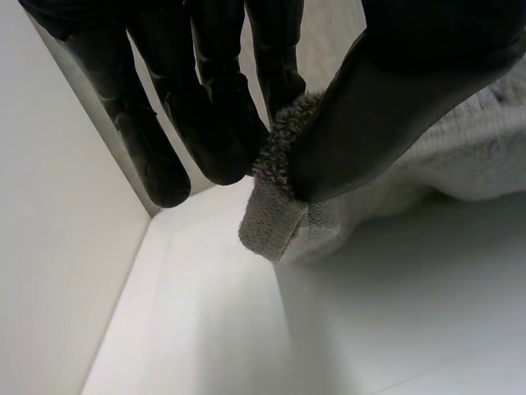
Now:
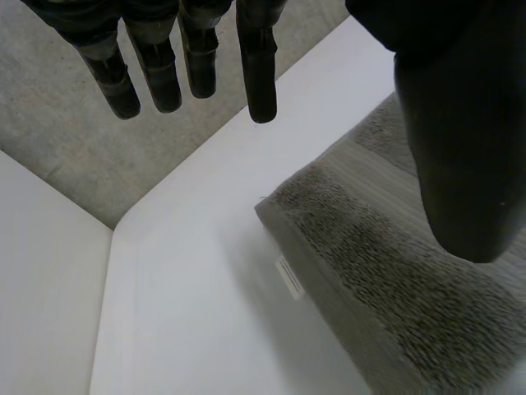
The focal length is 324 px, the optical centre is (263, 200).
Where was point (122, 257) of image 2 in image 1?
[156, 239]
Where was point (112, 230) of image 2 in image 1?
[151, 217]
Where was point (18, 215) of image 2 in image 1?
[93, 178]
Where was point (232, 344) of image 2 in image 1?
[236, 319]
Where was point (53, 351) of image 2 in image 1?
[92, 288]
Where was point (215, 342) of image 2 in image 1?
[223, 315]
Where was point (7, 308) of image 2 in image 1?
[73, 243]
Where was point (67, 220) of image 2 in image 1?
[123, 195]
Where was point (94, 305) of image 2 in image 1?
[124, 268]
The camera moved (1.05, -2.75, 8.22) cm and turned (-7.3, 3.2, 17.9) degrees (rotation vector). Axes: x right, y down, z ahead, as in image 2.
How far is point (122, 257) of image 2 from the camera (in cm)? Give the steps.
Match in image 1: (156, 239)
Lens distortion: small
With the camera's turn undone = (156, 239) rotated by (7.3, -3.2, -17.9) degrees = (148, 232)
Parallax in x = 148 − 122 = 26 px
Pixels from centre = 148 − 263 = -115 px
Depth = (focal length × move right − pixels from centre × move ahead) ÷ parallax = (324 × 1.05 − (-115) × 8.22) ÷ 26 = (340.2 − (-945.3)) ÷ 26 = 1285.5 ÷ 26 = 49.4 cm
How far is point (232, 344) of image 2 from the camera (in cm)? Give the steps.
Match in image 1: (236, 319)
Lens distortion: small
With the camera's turn undone = (236, 319) rotated by (7.3, -3.2, -17.9) degrees = (250, 280)
Parallax in y = 280 − 344 = -64 px
Pixels from centre = 280 − 200 = 80 px
Depth = (focal length × move down − pixels from centre × move ahead) ÷ parallax = (324 × (-2.75) − 80 × 8.22) ÷ (-64) = (-891 − 657.6) ÷ (-64) = -1548.6 ÷ (-64) = 24.2 cm
